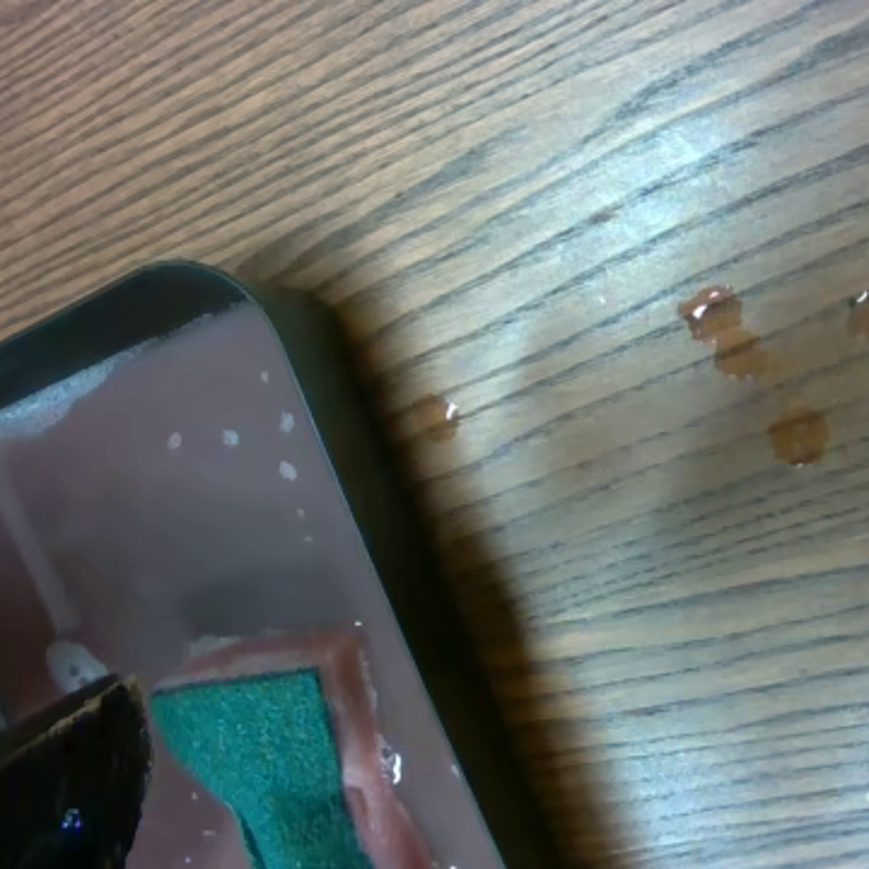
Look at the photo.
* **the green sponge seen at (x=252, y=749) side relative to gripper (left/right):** left
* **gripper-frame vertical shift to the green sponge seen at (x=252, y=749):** down: 0.088 m
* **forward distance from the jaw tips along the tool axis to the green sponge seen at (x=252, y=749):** 0.078 m
